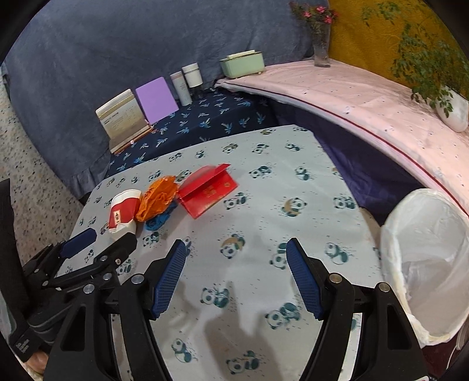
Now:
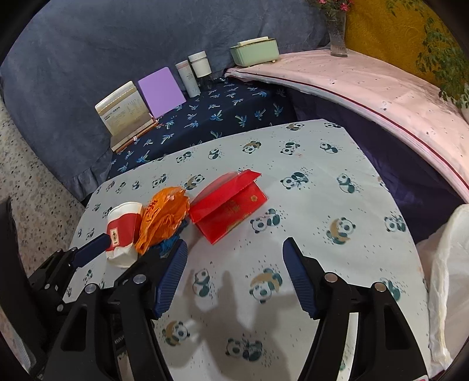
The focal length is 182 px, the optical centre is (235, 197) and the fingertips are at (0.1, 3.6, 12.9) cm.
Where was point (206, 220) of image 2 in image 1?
[190, 199]
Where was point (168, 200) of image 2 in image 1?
[163, 180]
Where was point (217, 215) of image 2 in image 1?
[199, 197]
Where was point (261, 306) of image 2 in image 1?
[228, 261]
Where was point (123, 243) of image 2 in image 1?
[125, 221]
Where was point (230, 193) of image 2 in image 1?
[207, 178]
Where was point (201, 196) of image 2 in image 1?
[186, 182]
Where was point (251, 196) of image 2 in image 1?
[225, 183]
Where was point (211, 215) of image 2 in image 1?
[194, 196]
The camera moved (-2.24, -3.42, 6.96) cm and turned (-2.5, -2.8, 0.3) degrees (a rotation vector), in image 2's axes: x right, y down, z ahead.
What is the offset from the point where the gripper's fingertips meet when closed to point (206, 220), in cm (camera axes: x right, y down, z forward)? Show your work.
Match in image 1: (190, 199)
Lens distortion: small
Without the rotation = (190, 199) rotated by (2.5, 2.8, -0.3) degrees = (199, 191)
Parallax in y = 191 - 220 = -29 px
Pixels from centre = 191 - 197 = -6 px
Depth = (focal length * move down - pixels from centre * move ahead) / parallax = (182 * (-3.42) - (-6) * 6.96) / (-29) = (-622.44 - (-41.76)) / (-29) = -580.68 / (-29) = 20.0 cm
Right of the camera = (x - centre x) * depth / focal length = (206 - 235) * 20.0 / 182 = -3.2 cm
Down from the camera = (y - centre y) * depth / focal length = (220 - 197) * 20.0 / 182 = 2.5 cm
Offset = (right, down, depth) - fingertips = (-3.2, 2.5, 20.0) - (0.1, 3.6, 12.9) = (-3.3, -1.1, 7.1) cm
Between the fingers? no
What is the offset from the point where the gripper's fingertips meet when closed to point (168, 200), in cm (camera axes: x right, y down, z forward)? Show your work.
Match in image 1: (163, 180)
Lens distortion: small
Without the rotation = (163, 180) rotated by (2.5, 2.8, -0.3) degrees = (173, 173)
Parallax in y = 173 - 200 = -27 px
Pixels from centre = 173 - 197 = -24 px
Depth = (focal length * move down - pixels from centre * move ahead) / parallax = (182 * (-3.42) - (-24) * 6.96) / (-27) = (-622.44 - (-167.04)) / (-27) = -455.4 / (-27) = 16.9 cm
Right of the camera ≈ -6.5 cm
Down from the camera ≈ 0.3 cm
Offset = (right, down, depth) - fingertips = (-6.5, 0.3, 16.9) - (0.1, 3.6, 12.9) = (-6.6, -3.3, 4.0) cm
Between the fingers? no
